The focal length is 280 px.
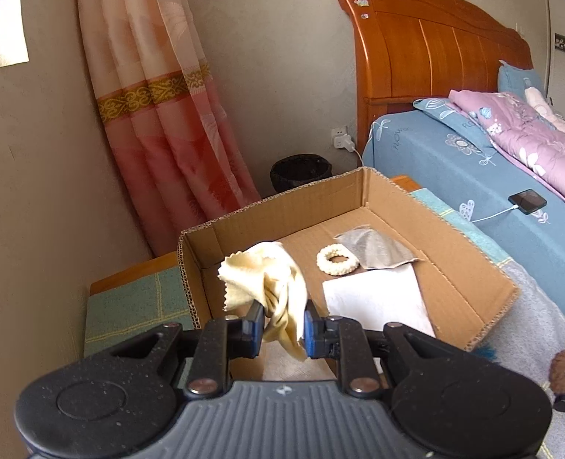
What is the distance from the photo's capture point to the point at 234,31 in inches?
32.95

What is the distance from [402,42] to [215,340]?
127.8 cm

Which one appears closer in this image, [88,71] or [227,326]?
[227,326]

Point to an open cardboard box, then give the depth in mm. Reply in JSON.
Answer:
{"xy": [471, 284], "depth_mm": 224}

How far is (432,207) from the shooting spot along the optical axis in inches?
15.09

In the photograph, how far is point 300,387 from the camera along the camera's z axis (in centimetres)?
5.9

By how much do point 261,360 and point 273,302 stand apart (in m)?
0.125

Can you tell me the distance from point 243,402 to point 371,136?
45.68 inches

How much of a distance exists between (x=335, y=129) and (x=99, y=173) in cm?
104.4

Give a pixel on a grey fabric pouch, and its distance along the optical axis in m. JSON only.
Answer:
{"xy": [375, 247], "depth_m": 0.270}

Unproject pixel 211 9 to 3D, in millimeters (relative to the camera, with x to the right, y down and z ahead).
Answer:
(-263, -825, 752)

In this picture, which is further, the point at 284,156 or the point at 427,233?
the point at 284,156

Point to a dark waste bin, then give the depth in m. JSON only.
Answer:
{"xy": [300, 172], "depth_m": 1.216}

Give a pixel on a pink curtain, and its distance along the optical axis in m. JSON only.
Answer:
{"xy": [157, 122], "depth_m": 0.593}

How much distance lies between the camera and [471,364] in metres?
0.058

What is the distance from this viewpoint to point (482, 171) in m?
0.661

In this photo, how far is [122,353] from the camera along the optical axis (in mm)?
69

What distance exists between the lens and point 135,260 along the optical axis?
1.988ft

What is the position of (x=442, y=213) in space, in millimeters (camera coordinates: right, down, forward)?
(246, -26, 371)

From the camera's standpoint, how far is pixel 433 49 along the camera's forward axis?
0.933 meters

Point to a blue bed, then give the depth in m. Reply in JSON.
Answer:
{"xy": [453, 166], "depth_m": 0.703}

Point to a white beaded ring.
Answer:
(337, 259)
